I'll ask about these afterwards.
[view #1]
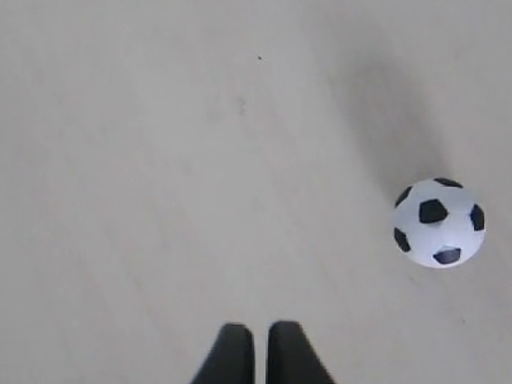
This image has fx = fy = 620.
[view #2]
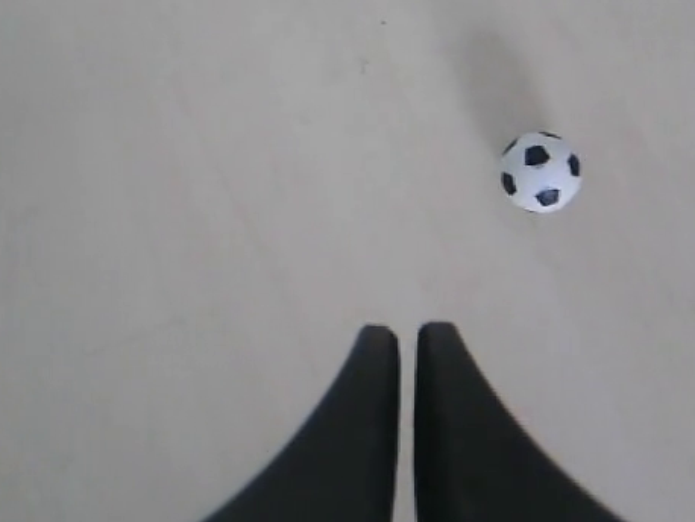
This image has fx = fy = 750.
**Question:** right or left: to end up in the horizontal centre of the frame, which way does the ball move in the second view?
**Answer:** left

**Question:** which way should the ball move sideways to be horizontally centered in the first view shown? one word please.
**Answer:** left

